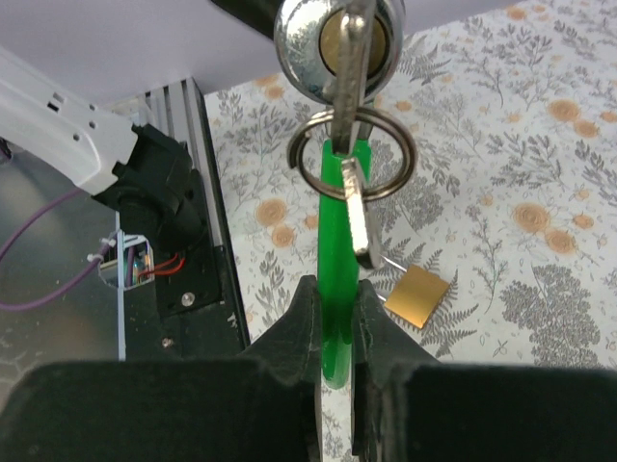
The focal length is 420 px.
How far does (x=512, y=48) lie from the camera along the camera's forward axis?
0.602 metres

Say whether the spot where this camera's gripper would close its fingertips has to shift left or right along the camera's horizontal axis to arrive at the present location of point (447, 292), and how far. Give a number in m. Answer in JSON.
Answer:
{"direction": "right", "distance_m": 0.132}

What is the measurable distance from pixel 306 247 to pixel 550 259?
26.7cm

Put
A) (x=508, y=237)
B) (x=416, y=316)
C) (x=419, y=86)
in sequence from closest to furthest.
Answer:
(x=416, y=316)
(x=508, y=237)
(x=419, y=86)

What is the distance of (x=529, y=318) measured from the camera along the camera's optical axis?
39.3 cm

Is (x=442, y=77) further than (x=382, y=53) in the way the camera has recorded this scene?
Yes

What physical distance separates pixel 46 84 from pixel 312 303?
0.355 meters

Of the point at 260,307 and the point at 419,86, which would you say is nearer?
the point at 260,307

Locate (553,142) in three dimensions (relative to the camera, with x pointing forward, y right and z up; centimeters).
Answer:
(49.7, 30.7, 11.1)

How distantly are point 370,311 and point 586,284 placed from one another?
1.304 ft

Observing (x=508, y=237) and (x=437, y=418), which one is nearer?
(x=437, y=418)

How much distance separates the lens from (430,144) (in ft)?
1.743

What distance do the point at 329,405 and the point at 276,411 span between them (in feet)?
0.098

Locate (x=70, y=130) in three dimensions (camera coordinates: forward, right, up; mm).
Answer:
(365, -198, 84)

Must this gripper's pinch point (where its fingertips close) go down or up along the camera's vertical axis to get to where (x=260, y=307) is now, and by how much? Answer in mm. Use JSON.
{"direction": "down", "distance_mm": 63}

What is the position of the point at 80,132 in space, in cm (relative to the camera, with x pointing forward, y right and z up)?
(36.9, -19.3, 8.4)

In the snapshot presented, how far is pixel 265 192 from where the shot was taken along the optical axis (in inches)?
21.19

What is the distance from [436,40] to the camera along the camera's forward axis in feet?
2.094

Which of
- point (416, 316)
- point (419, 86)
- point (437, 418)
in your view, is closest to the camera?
point (437, 418)

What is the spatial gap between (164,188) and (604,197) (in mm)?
474

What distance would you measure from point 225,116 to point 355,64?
0.582m

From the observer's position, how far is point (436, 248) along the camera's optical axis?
0.452m

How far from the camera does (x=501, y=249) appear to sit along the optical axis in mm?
437

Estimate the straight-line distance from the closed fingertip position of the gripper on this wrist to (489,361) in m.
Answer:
0.300

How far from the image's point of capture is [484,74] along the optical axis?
0.583 metres

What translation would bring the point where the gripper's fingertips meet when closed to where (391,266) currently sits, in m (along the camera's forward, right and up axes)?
(0.302, 0.080, -0.019)

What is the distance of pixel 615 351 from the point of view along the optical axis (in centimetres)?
36.2
